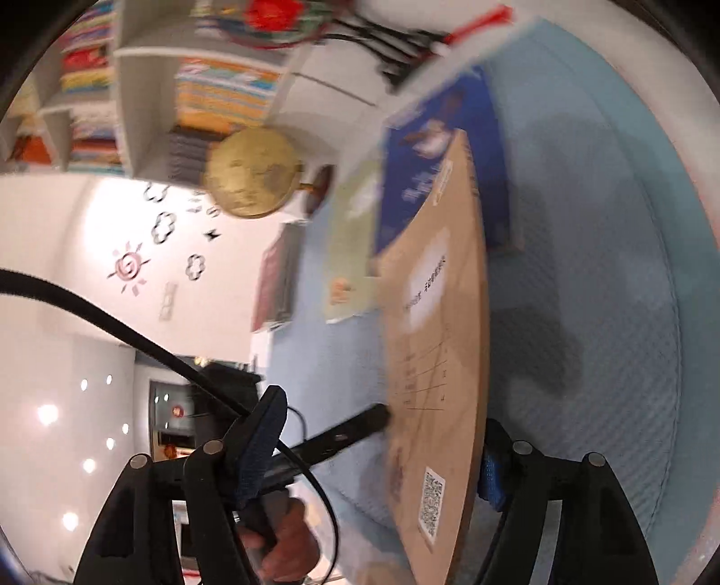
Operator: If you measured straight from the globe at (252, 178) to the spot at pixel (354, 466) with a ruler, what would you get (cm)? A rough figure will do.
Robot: About 47 cm
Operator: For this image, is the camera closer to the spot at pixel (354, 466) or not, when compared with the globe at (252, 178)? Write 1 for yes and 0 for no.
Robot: 1
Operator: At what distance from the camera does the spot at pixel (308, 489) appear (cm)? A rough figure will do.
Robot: About 36 cm
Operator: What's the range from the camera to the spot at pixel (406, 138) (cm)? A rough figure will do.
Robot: About 27 cm
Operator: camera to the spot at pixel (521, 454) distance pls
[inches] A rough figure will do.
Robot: About 3 in
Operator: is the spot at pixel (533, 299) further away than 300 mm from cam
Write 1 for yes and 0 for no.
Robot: 0
